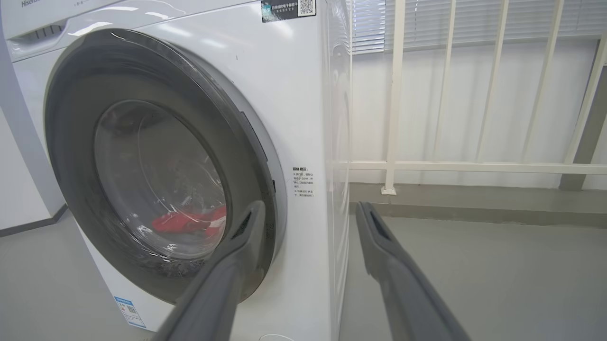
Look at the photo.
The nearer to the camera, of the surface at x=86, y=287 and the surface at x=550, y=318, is the surface at x=550, y=318.
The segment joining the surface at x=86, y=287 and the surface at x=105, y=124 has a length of 77 cm.
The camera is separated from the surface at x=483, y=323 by 56 cm.
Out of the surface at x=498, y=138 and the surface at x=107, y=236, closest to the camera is the surface at x=107, y=236.
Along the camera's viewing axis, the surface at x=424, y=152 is 110 cm out.
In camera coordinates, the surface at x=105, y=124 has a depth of 41 cm.
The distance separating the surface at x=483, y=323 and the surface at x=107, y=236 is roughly 91 cm.
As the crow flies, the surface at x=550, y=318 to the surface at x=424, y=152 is 73 cm.
